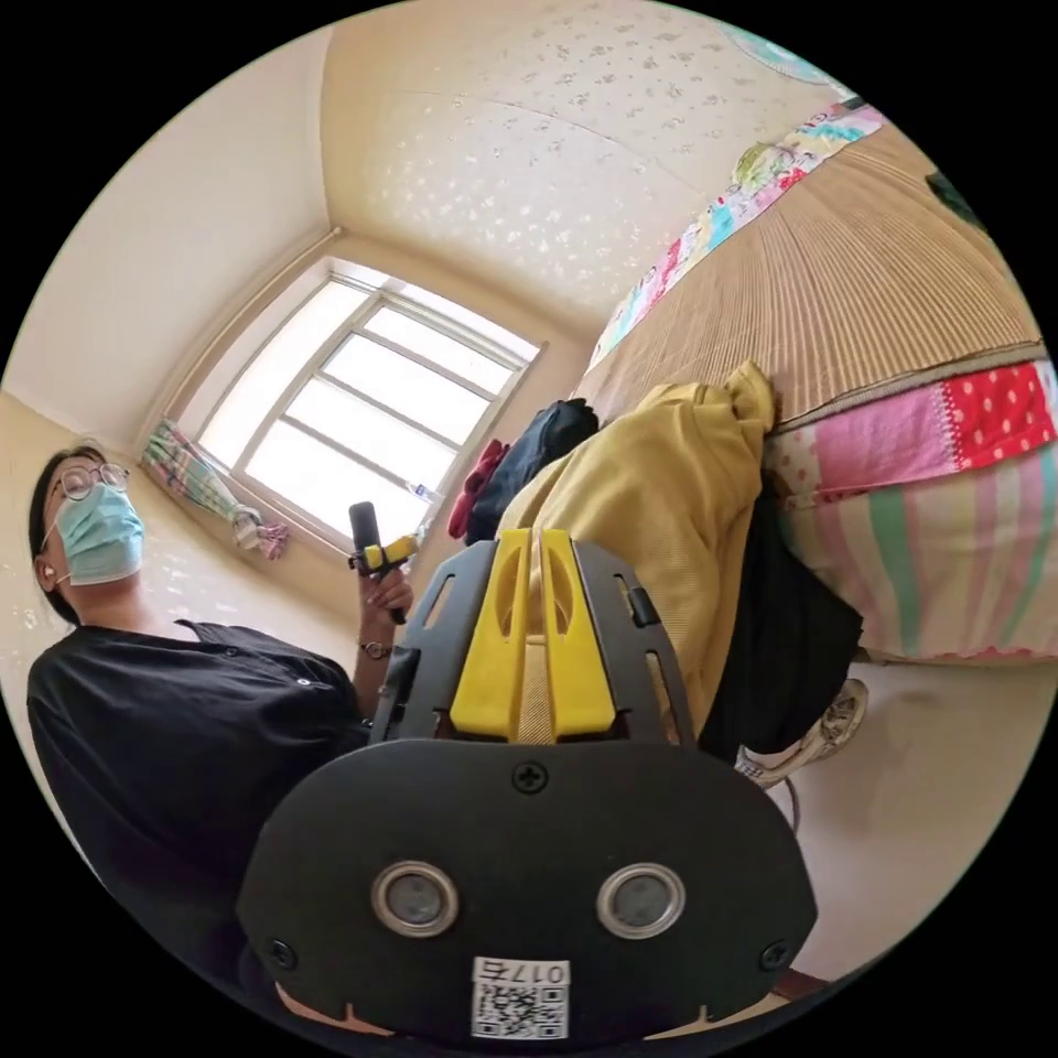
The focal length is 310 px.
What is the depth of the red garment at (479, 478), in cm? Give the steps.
Actual size ≈ 31.5 cm
Edges: (449, 536), (499, 441)
Size in pixels = √((499 − 449)² + (536 − 441)²) = 107 px
Distance from the camera = focal length × actual size ÷ size in pixels = 310 × 31.5 ÷ 107 = 91.3 cm
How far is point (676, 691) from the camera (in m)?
0.065
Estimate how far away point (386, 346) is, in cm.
171.9
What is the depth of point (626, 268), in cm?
122.1
